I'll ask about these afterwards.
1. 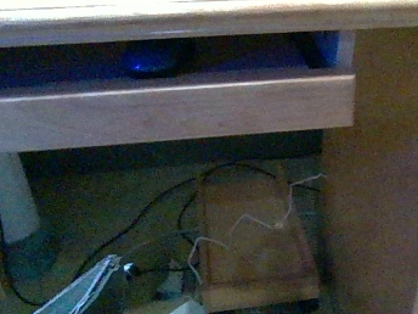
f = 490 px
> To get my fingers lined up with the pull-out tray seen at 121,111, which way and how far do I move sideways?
130 mm to the left
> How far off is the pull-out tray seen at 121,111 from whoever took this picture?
370 mm
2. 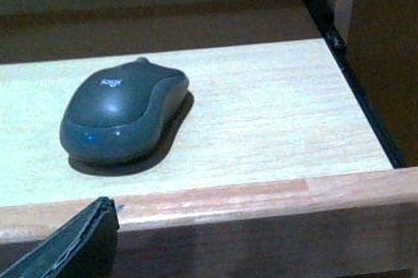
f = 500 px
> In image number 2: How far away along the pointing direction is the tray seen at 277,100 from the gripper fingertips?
205 mm
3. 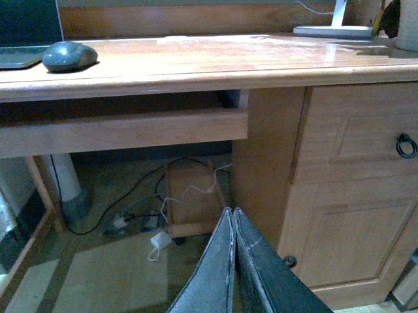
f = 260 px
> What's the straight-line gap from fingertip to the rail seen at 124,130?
306 mm
